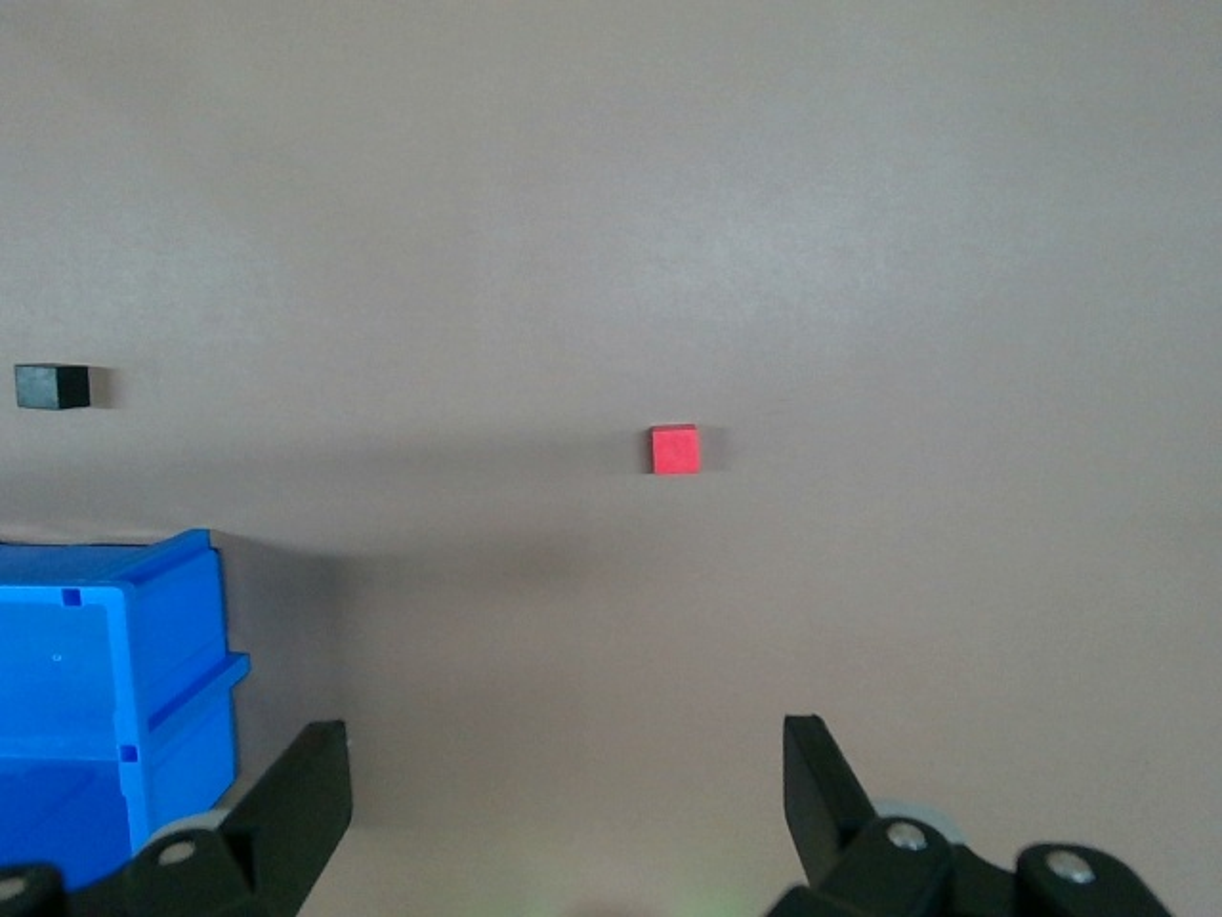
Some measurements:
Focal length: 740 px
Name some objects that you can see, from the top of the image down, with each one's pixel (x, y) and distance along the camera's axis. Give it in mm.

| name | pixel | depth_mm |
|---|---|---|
| black cube | [37, 386] | 585 |
| red cube | [676, 447] | 584 |
| blue plastic bin | [119, 675] | 507 |

